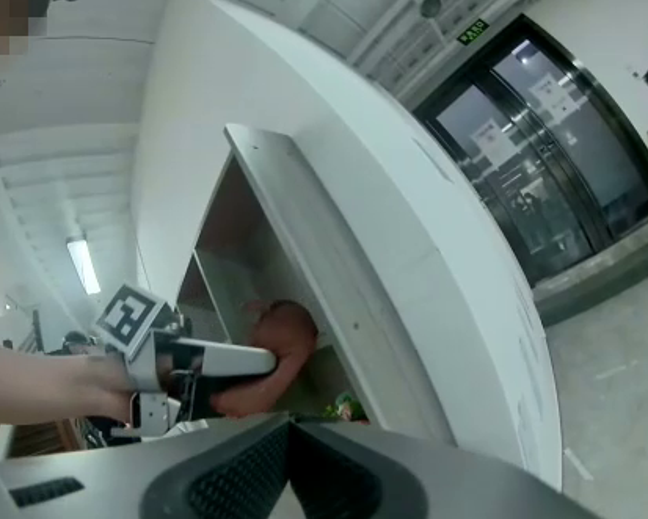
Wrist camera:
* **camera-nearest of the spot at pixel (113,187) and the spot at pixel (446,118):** spot at pixel (113,187)
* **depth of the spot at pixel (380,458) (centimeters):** 6
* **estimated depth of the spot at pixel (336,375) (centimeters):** 43
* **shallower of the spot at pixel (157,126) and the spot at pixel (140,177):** spot at pixel (157,126)
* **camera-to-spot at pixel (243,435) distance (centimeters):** 7
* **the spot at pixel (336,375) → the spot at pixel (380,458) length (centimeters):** 40
